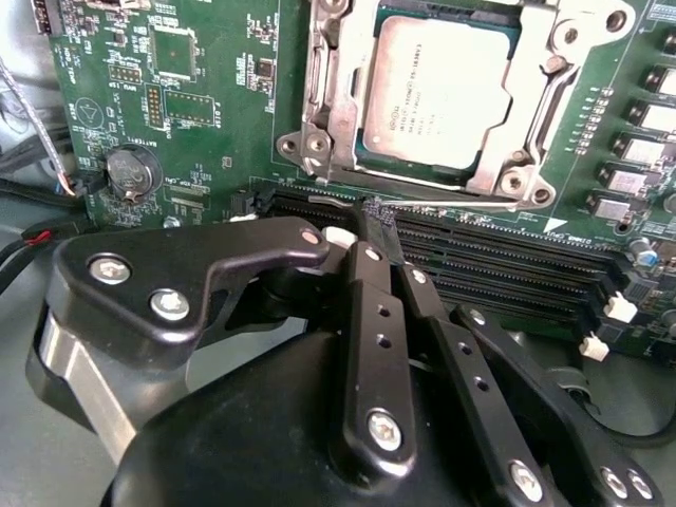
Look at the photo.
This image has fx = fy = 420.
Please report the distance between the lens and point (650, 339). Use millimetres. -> Roughly 173 millimetres.
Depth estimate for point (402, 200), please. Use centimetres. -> Roughly 16.0 centimetres.
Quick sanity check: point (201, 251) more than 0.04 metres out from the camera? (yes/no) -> Yes.
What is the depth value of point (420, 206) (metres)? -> Roughly 0.160 metres.
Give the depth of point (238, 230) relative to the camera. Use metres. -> Roughly 0.101 metres.
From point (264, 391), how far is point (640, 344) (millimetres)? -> Roughly 176 millimetres.
